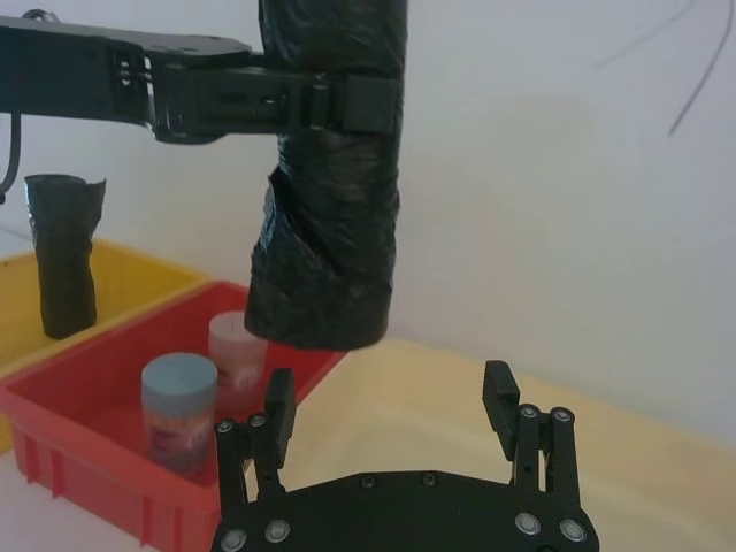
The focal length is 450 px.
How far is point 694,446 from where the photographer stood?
0.327 m

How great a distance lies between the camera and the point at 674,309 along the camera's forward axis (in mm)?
401

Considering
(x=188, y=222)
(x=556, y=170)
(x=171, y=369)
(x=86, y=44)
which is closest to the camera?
(x=86, y=44)

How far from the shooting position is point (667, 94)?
355mm

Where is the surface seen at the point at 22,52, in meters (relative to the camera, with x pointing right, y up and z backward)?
(-0.103, 0.067, -0.135)

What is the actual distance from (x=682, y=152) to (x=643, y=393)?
0.226 m

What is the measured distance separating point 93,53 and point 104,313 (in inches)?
17.42

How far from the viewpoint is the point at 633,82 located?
360mm

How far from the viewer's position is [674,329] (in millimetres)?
406

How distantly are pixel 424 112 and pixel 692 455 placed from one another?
34.9 centimetres

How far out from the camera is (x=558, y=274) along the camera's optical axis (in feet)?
1.391

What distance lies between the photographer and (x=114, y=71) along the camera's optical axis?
0.470ft

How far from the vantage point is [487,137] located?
0.406 metres

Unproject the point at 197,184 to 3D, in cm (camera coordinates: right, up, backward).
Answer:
(-19.0, 10.4, -51.3)

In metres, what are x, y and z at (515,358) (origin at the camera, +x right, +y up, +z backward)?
(0.154, -0.084, -0.462)

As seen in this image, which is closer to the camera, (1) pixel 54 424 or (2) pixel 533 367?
(1) pixel 54 424

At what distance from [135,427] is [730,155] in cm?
52.6

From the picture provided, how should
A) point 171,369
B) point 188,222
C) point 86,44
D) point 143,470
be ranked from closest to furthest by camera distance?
point 86,44 → point 143,470 → point 171,369 → point 188,222

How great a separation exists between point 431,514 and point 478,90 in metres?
0.375

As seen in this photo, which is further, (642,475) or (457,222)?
(457,222)

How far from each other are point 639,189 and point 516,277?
12.8 centimetres

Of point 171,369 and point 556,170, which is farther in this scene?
point 556,170

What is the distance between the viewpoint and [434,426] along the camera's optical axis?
0.424m
